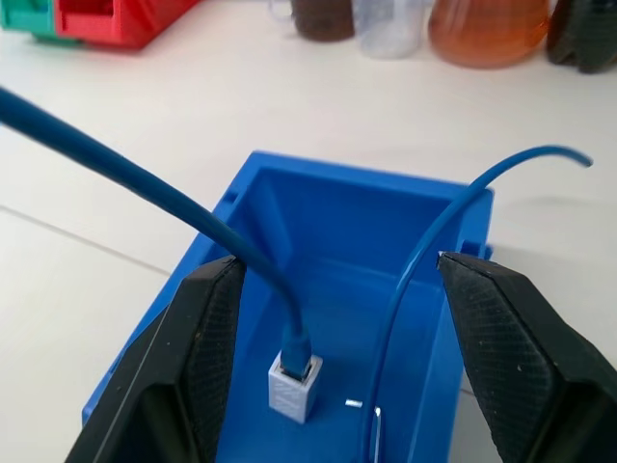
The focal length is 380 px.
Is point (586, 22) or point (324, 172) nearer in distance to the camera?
point (324, 172)

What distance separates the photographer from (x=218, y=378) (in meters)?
0.074

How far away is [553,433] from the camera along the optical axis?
6.2cm

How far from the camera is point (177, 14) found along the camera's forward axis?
19.68 inches

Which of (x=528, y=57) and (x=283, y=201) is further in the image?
(x=528, y=57)

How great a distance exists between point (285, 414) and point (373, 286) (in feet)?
0.266

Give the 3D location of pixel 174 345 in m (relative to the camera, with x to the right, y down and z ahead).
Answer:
(-0.022, 0.019, 0.063)

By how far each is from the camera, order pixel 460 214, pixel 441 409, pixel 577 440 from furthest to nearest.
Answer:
1. pixel 460 214
2. pixel 441 409
3. pixel 577 440

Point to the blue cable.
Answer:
(145, 183)

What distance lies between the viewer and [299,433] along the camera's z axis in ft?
0.583

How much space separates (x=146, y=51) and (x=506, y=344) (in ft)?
1.715

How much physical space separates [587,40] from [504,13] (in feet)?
0.215

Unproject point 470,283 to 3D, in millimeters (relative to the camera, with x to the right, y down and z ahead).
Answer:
(37, 12, 85)

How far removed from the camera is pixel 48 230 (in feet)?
1.052

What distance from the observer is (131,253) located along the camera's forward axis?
0.942 ft

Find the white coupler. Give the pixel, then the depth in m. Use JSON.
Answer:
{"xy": [294, 386], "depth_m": 0.165}

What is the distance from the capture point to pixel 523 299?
0.234 ft

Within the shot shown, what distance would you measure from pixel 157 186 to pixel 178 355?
0.031 meters

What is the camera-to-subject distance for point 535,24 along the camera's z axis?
1.033 feet
